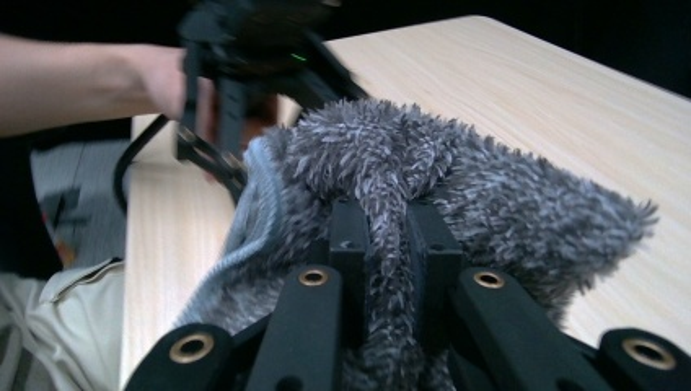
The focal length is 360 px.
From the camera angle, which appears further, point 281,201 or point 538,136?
point 538,136

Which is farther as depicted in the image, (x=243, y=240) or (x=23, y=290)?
(x=23, y=290)

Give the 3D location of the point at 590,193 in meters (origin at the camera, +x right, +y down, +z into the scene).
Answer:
(0.067, -0.001, 0.096)

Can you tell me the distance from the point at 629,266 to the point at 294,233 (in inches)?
10.34

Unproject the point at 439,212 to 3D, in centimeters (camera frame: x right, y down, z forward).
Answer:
(2.4, 0.4, 8.9)

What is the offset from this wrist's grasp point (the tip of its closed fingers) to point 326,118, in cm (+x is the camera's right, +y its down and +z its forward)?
(-1.5, -3.3, 0.9)

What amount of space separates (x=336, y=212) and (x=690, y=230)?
0.32m

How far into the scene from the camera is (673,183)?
11.99 inches

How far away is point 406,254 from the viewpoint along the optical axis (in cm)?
8.5

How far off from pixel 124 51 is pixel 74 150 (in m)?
1.68

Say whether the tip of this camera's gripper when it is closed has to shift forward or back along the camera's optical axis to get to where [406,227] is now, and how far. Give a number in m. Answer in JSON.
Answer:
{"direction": "back", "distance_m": 0.023}

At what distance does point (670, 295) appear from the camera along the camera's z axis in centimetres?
22.8

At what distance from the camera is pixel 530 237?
0.298 feet

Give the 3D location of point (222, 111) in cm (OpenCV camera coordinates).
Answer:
(-6.0, -4.1, 17.2)

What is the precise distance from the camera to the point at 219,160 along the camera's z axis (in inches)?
6.58

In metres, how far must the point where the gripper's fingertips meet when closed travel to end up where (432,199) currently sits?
0.02

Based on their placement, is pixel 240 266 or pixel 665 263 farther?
pixel 665 263

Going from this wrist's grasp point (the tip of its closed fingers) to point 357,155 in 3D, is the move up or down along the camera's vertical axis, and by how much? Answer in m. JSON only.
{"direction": "up", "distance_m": 0.018}

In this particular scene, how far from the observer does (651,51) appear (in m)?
1.16

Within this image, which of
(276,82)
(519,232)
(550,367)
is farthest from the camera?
(276,82)

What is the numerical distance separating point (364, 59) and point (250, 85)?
0.37 m

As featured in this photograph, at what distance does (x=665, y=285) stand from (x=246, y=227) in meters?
0.28

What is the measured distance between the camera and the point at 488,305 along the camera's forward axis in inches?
2.40

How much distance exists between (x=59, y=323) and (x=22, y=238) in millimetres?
180

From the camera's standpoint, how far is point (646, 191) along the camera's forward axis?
299 millimetres

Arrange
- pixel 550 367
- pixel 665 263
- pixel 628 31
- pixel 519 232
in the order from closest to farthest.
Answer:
pixel 550 367 < pixel 519 232 < pixel 665 263 < pixel 628 31

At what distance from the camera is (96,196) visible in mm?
1343
